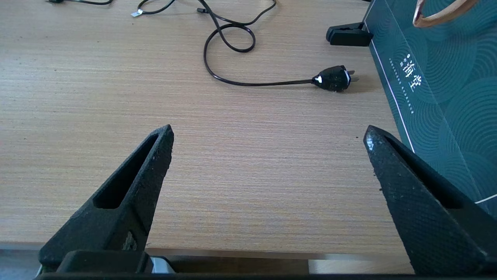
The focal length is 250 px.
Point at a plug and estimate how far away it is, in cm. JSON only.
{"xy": [334, 79], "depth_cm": 34.5}
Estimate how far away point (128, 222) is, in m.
0.073
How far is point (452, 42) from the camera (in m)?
0.251
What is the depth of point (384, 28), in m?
0.368
